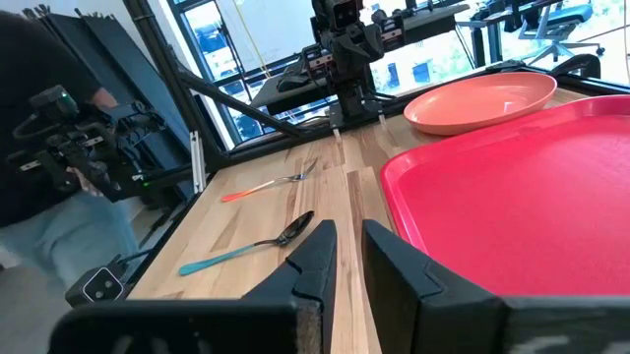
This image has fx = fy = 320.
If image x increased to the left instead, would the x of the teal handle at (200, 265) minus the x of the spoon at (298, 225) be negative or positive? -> positive
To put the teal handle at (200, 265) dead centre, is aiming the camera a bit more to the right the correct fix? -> no
